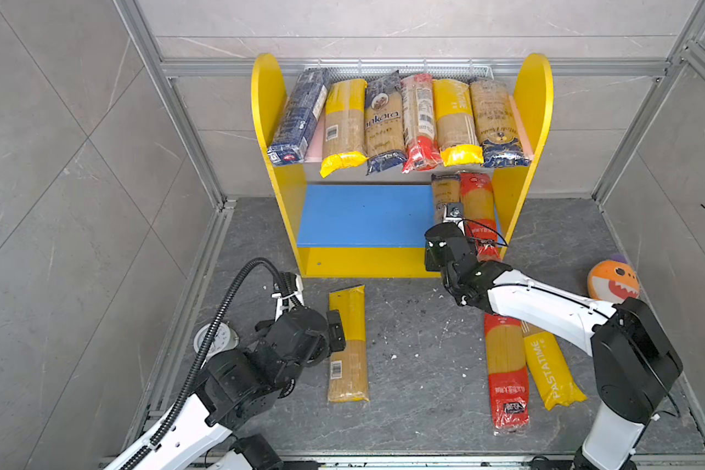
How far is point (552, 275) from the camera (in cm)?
106.0
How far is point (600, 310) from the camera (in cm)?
51.3
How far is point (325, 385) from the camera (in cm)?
86.7
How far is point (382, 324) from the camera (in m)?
0.964
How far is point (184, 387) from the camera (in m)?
0.450
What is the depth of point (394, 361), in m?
0.905
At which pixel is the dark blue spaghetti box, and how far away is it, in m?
(298, 109), 0.751 m
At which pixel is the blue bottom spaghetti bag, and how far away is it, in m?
(502, 144), 0.701 m
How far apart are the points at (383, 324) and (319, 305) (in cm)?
16.8
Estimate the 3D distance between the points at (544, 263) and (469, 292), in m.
0.517
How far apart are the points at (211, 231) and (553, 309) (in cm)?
102.5
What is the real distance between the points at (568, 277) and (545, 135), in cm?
49.3
